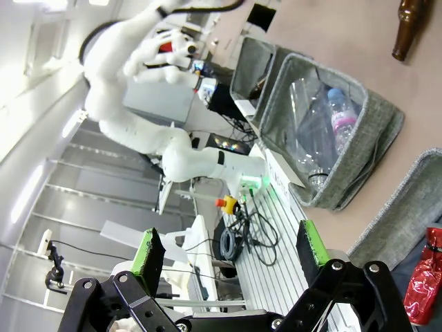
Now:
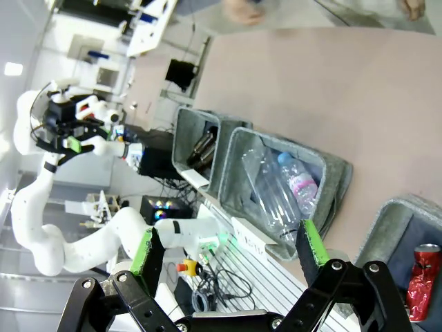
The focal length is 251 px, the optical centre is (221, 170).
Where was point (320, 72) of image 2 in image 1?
[387, 12]
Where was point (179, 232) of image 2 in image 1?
[222, 163]
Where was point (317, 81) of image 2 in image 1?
[383, 20]
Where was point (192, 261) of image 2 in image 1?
[232, 199]
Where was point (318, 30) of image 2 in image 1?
out of view
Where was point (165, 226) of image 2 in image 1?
[210, 153]
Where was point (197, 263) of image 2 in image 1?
[236, 202]
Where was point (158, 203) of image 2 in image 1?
[224, 144]
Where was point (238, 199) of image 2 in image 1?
[282, 135]
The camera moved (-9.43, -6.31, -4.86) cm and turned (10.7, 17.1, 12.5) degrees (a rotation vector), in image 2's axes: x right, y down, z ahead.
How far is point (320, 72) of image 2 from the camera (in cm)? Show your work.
Same point in image 1: (387, 12)
Lens distortion: too large to triangulate
Depth ~ 53.8 cm
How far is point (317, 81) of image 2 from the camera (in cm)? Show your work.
Same point in image 1: (383, 20)
Lens distortion: too large to triangulate
Depth ~ 54.7 cm
